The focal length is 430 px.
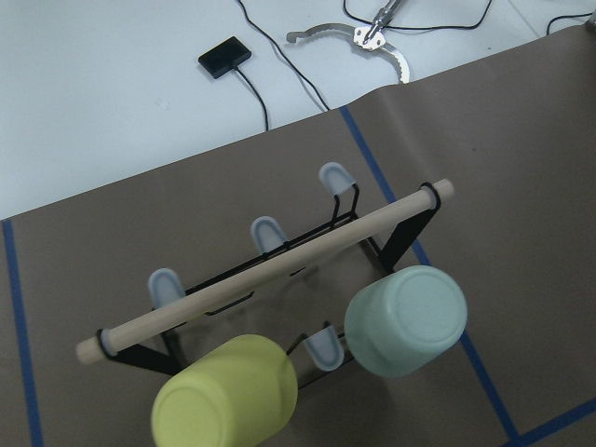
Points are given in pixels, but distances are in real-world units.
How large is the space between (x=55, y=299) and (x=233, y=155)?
23.0 cm

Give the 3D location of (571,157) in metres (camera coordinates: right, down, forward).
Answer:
(0.313, -0.077, 0.493)

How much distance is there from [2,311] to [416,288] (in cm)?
38.4

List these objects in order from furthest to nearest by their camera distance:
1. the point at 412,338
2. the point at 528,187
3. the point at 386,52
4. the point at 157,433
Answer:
the point at 386,52, the point at 528,187, the point at 412,338, the point at 157,433

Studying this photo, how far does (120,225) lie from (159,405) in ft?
0.872

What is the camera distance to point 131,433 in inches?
14.66

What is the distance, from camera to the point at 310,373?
387 millimetres

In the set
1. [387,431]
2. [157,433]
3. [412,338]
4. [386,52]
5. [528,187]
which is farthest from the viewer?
[386,52]

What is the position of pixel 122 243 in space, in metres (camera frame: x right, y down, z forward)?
(-0.178, 0.018, 0.438)

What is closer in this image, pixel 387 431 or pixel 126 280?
pixel 387 431

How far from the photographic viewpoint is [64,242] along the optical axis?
436mm

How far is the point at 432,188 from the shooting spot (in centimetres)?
27.7

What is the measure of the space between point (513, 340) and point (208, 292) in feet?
1.040

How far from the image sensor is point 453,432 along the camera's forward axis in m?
0.381

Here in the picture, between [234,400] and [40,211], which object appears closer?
[234,400]

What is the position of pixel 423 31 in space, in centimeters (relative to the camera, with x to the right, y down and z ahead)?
(18.3, -28.4, 63.2)

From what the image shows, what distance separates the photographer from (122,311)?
0.411m

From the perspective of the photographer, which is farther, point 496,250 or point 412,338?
point 496,250

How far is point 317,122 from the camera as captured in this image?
1.677 feet

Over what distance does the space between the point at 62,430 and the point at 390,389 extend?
29.0 cm

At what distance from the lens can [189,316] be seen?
24.1 centimetres

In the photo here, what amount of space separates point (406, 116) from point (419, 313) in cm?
32.0

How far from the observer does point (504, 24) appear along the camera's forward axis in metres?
0.627
